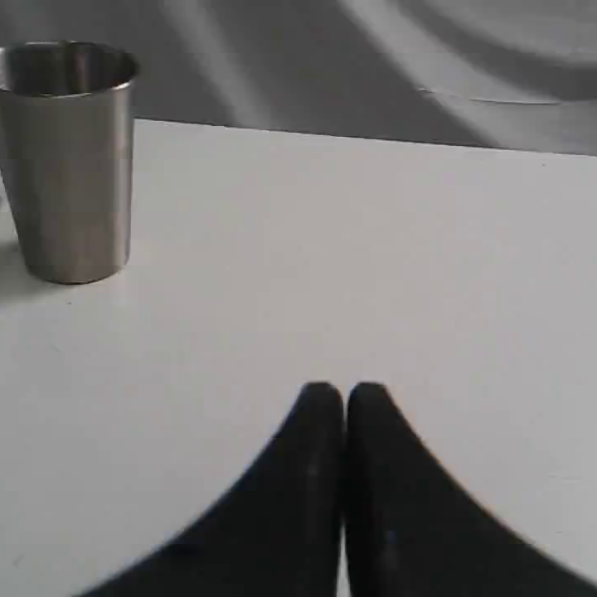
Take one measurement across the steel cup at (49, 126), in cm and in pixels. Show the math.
True size ≈ 14.0 cm
Opposite edges: (43, 279), (53, 41)
Apparent size = sqrt((53 - 43)^2 + (279 - 41)^2) = 238 px
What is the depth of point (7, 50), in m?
0.422
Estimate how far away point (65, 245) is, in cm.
42.6
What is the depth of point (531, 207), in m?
0.607
